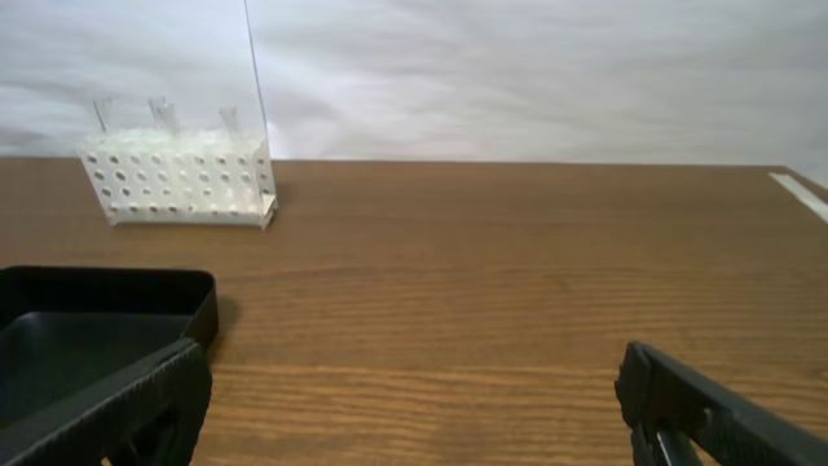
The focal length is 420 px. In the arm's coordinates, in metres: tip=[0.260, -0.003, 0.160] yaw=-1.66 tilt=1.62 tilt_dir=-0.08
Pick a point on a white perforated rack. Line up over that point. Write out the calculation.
White perforated rack: pixel (188, 176)
Spot straight below the gripper: below the image
Error right in the image ≈ -0.258 m
Error up in the image ≈ 0.321 m
Image right, in the arm's axes = (cos(yaw), sin(yaw)) = (cos(-1.66), sin(-1.66)) = (-0.089, -0.996)
Image up, in the arm's axes = (-sin(yaw), cos(yaw)) = (0.996, -0.089)
Move = error right × image right + error up × image up = -0.258 × (-0.089, -0.996) + 0.321 × (0.996, -0.089) = (0.343, 0.228) m
Goal = tip + move = (0.260, -0.003) + (0.343, 0.228) = (0.603, 0.225) m
Distance to move = √(0.343² + 0.228²) = 0.412 m
Lined up before moving (within 0.02 m)? 0.412 ≥ 0.02, so no
